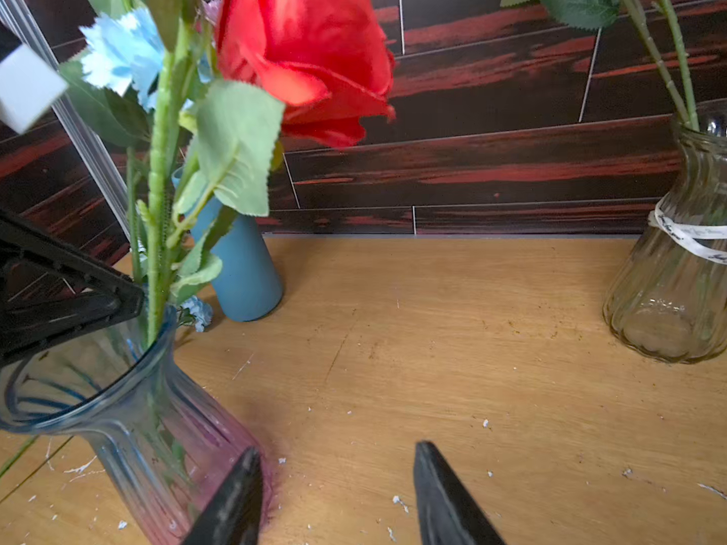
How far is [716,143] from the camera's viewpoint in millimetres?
281

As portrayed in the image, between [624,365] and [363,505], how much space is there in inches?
11.62

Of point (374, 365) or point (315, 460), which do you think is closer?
point (315, 460)

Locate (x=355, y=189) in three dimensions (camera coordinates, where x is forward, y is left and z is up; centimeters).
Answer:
(61.5, 1.7, 14.1)

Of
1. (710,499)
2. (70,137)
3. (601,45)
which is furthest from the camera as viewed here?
(70,137)

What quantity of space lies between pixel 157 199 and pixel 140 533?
0.329 m

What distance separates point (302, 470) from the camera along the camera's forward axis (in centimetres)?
33.5

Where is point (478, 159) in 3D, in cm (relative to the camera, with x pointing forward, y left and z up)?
(53.8, -17.2, 16.1)

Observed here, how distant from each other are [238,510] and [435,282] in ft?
1.509

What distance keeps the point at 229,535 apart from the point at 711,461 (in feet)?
1.319

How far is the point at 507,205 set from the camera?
56.7 centimetres

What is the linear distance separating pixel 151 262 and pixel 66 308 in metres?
0.045

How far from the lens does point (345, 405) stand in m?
0.383

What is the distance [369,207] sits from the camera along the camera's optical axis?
63.0 centimetres

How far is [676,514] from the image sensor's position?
28.5cm

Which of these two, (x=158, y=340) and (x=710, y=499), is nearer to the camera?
(x=158, y=340)

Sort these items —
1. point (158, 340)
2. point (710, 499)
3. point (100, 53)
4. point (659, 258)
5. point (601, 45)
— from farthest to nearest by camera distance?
point (601, 45) > point (659, 258) > point (710, 499) > point (158, 340) > point (100, 53)

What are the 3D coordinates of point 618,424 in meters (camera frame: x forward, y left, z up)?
(0.338, -0.230, -0.129)

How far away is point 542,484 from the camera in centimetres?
30.8

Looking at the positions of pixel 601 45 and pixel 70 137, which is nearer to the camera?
pixel 601 45

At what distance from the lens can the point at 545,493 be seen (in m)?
0.303

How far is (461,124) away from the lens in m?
0.514

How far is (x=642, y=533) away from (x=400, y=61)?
0.524 meters
